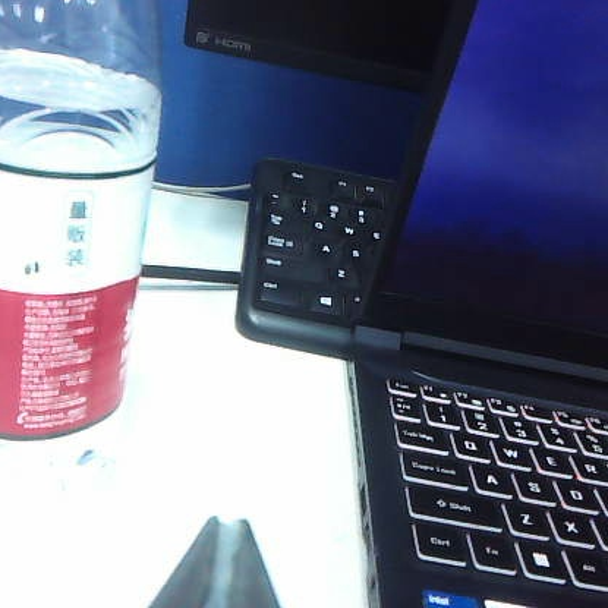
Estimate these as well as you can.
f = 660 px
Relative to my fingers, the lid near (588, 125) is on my right.
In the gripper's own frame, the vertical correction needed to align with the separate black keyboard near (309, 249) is 108 millimeters down.
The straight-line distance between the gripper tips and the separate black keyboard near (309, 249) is 304 millimeters.
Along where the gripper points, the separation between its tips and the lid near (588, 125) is 207 millimeters.
